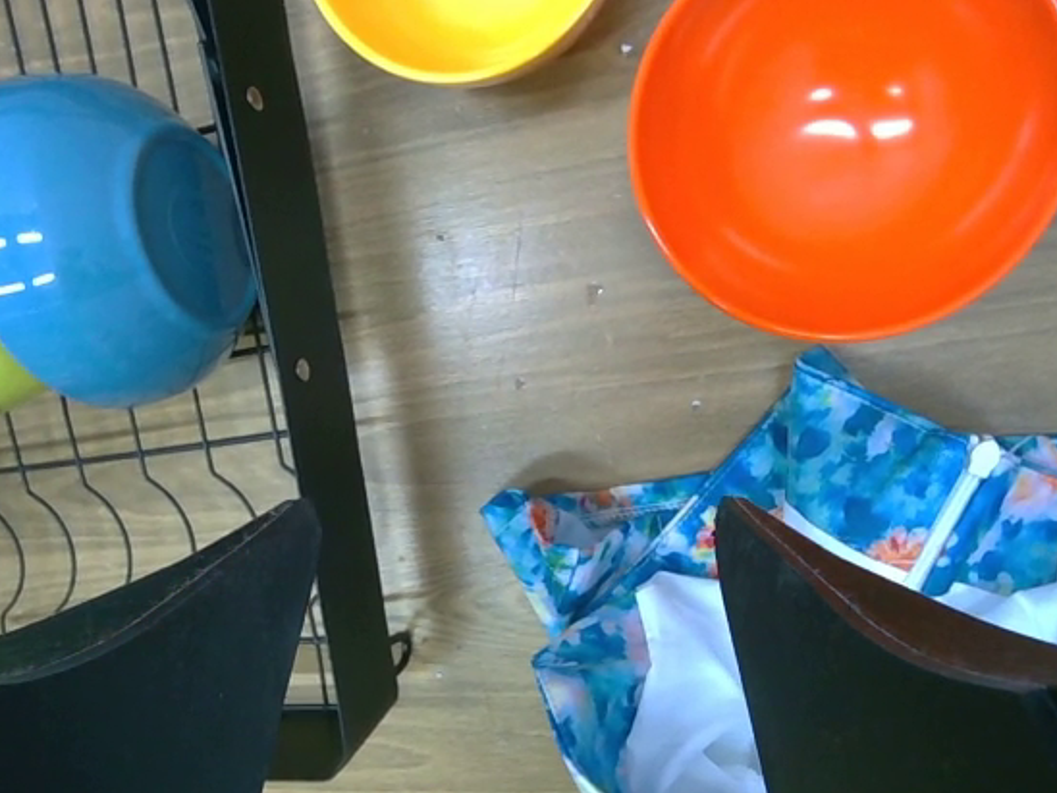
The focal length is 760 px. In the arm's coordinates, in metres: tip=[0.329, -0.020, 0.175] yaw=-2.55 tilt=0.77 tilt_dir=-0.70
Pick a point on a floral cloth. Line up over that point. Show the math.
Floral cloth: at (867, 469)
Going straight down, the gripper lands at: (630, 413)
Gap right in the picture ≈ 0.083 m
Gap up in the picture ≈ -0.010 m
Picture right, in the arm's axes = (cos(yaw), sin(yaw)) = (cos(-2.55), sin(-2.55)) = (-0.830, -0.558)
Picture up, in the arm's axes = (-sin(yaw), cos(yaw)) = (0.558, -0.830)
Move = gap right × picture right + gap up × picture up = 0.083 × (-0.830, -0.558) + (-0.010) × (0.558, -0.830) = (-0.074, -0.038) m
Goal = tip + move = (0.329, -0.020) + (-0.074, -0.038) = (0.255, -0.058) m
Distance to move = √((-0.074)² + (-0.038)²) = 0.083 m
Lined up before moving (within 0.02 m)? 0.083 ≥ 0.02, so no
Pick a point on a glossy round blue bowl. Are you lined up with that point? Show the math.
Glossy round blue bowl: at (95, 228)
Going straight down, the gripper lands at: (630, 413)
Gap right in the picture ≈ -0.144 m
Gap up in the picture ≈ 0.067 m
Picture right, in the arm's axes = (cos(yaw), sin(yaw)) = (cos(-2.55), sin(-2.55)) = (-0.830, -0.558)
Picture up, in the arm's axes = (-sin(yaw), cos(yaw)) = (0.558, -0.830)
Move = gap right × picture right + gap up × picture up = -0.144 × (-0.830, -0.558) + 0.067 × (0.558, -0.830) = (0.157, 0.025) m
Goal = tip + move = (0.329, -0.020) + (0.157, 0.025) = (0.486, 0.005) m
Distance to move = √(0.157² + 0.025²) = 0.159 m
Lined up (within 0.02 m)? 0.159 ≥ 0.02, so no
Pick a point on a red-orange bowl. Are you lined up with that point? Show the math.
Red-orange bowl: at (857, 124)
Going straight down, the gripper lands at: (630, 413)
Gap right in the picture ≈ 0.074 m
Gap up in the picture ≈ 0.094 m
Picture right, in the arm's axes = (cos(yaw), sin(yaw)) = (cos(-2.55), sin(-2.55)) = (-0.830, -0.558)
Picture up, in the arm's axes = (-sin(yaw), cos(yaw)) = (0.558, -0.830)
Move = gap right × picture right + gap up × picture up = 0.074 × (-0.830, -0.558) + 0.094 × (0.558, -0.830) = (-0.009, -0.119) m
Goal = tip + move = (0.329, -0.020) + (-0.009, -0.119) = (0.320, -0.139) m
Distance to move = √((-0.009)² + (-0.119)²) = 0.119 m
Lined up (within 0.02 m)? 0.119 ≥ 0.02, so no
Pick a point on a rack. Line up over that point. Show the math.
Rack: at (56, 500)
Going straight down, the gripper lands at: (630, 413)
Gap right in the picture ≈ -0.289 m
Gap up in the picture ≈ -0.050 m
Picture right, in the arm's axes = (cos(yaw), sin(yaw)) = (cos(-2.55), sin(-2.55)) = (-0.830, -0.558)
Picture up, in the arm's axes = (-sin(yaw), cos(yaw)) = (0.558, -0.830)
Move = gap right × picture right + gap up × picture up = -0.289 × (-0.830, -0.558) + (-0.050) × (0.558, -0.830) = (0.212, 0.203) m
Goal = tip + move = (0.329, -0.020) + (0.212, 0.203) = (0.541, 0.183) m
Distance to move = √(0.212² + 0.203²) = 0.294 m
Lined up before moving (within 0.02 m)? 0.294 ≥ 0.02, so no
